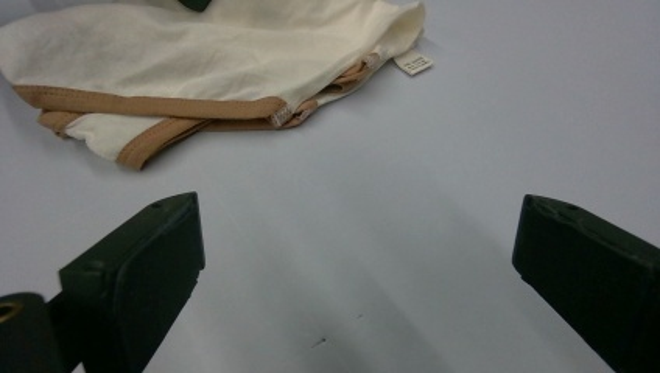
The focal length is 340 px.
**Need the closer of the small white label at (413, 64) and the surface at (214, 305) to the camera.**
The surface at (214, 305).

**which is deeper the surface at (473, 137) or the bag at (193, 53)**
The bag at (193, 53).

**Which sits in front relative to the camera, the surface at (576, 191) or the surface at (201, 64)?**
The surface at (576, 191).

**Let me know the depth of the surface at (143, 94). Roughly is fine.**
21 centimetres.

**Which one's further back, the surface at (181, 209) or the surface at (425, 41)?**
The surface at (425, 41).

**I need the actual distance from the bag at (193, 53) to the small white label at (413, 64), not the on-screen one. Roughly is fine.**
14 centimetres.

